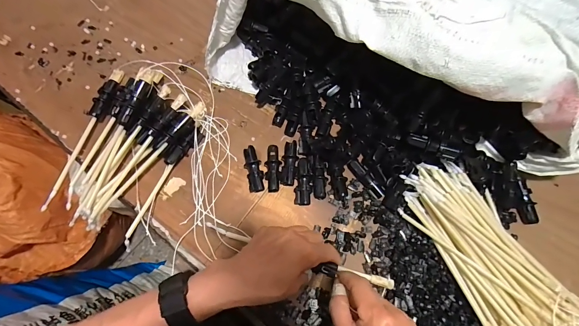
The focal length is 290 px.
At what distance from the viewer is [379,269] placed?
1.278 feet

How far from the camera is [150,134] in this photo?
0.403 meters

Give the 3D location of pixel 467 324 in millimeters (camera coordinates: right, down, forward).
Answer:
(220, 199, 360)

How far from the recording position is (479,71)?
0.981 ft

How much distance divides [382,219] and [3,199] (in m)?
0.663

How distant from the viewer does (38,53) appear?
47.2 cm

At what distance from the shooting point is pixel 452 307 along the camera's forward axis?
0.368 m

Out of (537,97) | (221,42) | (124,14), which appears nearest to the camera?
(537,97)

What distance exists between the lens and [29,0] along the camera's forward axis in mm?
506

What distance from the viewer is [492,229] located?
1.231 feet

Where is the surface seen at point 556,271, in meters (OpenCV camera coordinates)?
(0.378, 0.154, 0.412)

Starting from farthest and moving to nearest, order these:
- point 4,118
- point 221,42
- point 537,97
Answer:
point 4,118, point 221,42, point 537,97

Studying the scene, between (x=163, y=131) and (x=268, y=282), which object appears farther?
(x=163, y=131)

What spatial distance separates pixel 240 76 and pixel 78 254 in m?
0.539

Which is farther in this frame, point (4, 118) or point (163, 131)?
point (4, 118)

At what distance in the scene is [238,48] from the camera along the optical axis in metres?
0.492

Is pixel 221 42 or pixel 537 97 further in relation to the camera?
pixel 221 42

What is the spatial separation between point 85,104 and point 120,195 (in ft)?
0.531

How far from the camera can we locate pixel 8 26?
0.488 m

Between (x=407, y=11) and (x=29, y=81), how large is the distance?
553 millimetres

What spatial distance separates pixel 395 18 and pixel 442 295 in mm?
341

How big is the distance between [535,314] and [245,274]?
13.35 inches

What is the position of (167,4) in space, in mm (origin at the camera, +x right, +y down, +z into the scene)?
(-216, -279, 515)
